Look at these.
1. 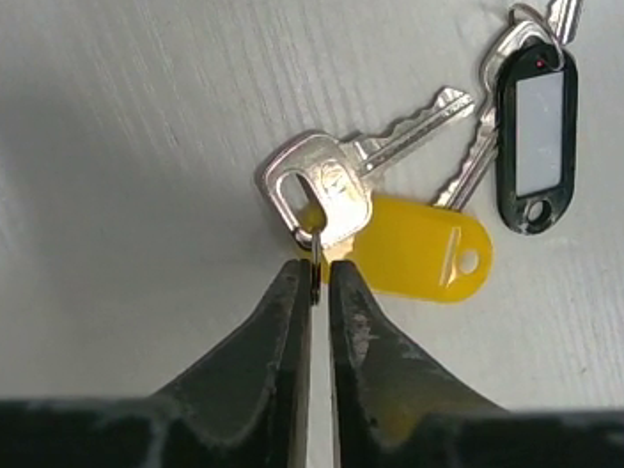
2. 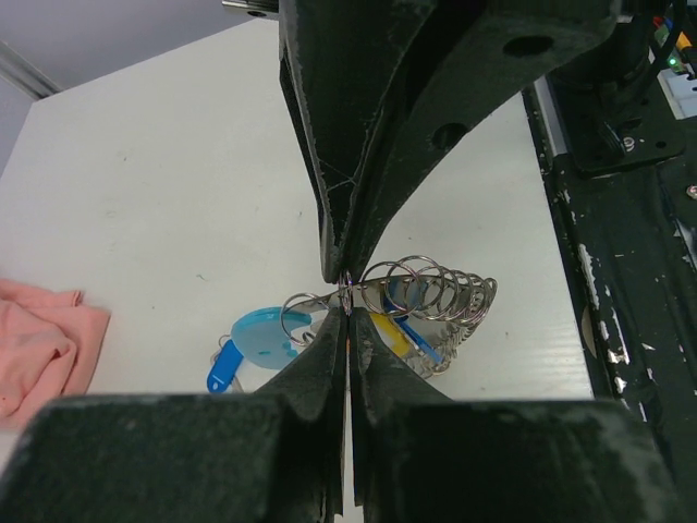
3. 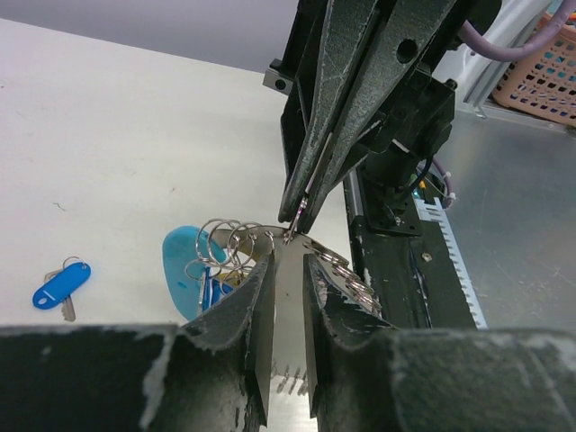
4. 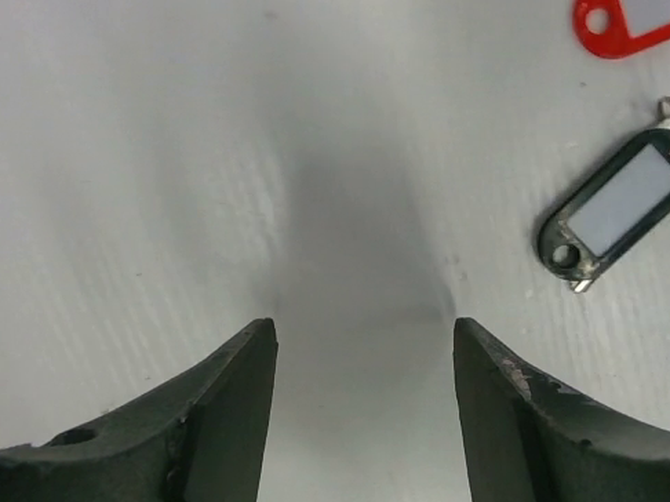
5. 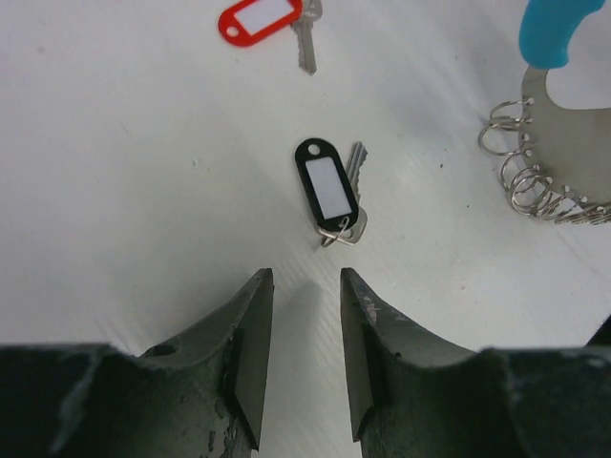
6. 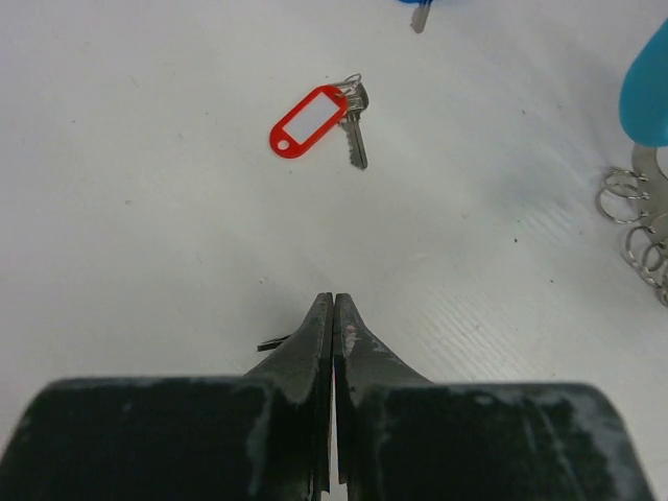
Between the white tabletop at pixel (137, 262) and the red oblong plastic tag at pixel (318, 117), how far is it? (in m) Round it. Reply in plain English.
It's about 0.12 meters.

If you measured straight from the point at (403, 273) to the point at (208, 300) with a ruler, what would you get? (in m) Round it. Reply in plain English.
Somewhere around 0.09 meters.

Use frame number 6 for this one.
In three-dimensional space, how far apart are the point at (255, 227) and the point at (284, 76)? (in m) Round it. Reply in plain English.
The distance is about 0.09 meters.

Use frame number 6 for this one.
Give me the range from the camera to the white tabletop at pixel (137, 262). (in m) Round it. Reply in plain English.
Its depth is about 0.20 meters.

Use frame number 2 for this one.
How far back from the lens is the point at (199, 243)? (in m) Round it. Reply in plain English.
0.42 meters or so.

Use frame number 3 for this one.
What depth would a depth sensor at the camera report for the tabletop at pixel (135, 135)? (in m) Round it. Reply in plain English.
It's about 0.44 meters away.

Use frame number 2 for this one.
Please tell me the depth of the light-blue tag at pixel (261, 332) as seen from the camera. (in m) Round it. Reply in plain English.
Around 0.19 meters.

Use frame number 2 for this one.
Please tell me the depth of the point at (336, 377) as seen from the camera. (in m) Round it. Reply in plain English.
0.09 meters or so.

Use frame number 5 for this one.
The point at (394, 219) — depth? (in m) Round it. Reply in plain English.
Roughly 0.19 meters from the viewpoint.

